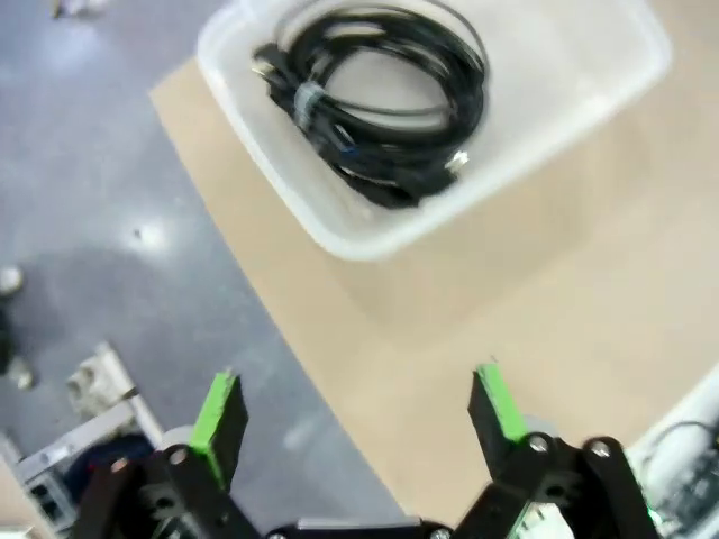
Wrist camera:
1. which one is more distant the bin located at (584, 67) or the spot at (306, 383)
the spot at (306, 383)
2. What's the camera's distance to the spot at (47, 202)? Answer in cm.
130.2 centimeters
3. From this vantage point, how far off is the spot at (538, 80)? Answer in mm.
328 millimeters
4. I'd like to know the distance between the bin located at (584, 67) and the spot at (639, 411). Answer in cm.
36.2 centimeters
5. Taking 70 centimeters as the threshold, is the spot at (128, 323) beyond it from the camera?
yes
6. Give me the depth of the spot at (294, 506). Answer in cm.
129.1 centimeters
